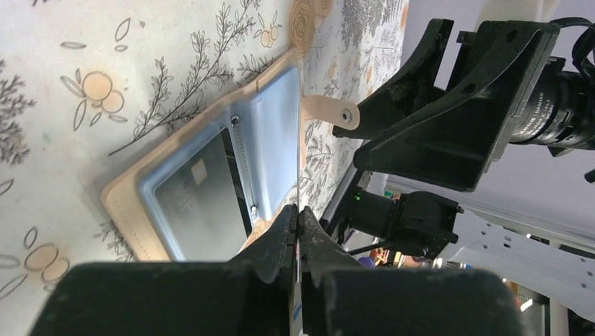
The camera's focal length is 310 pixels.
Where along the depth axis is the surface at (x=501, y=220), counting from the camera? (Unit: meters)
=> About 0.715 m
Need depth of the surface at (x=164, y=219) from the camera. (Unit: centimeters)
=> About 14.2 cm
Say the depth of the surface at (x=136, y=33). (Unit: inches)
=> About 4.5 in
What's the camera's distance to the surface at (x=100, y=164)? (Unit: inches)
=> About 4.5 in
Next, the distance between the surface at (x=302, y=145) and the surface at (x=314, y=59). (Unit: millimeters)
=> About 72 mm
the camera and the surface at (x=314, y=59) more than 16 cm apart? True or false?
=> True
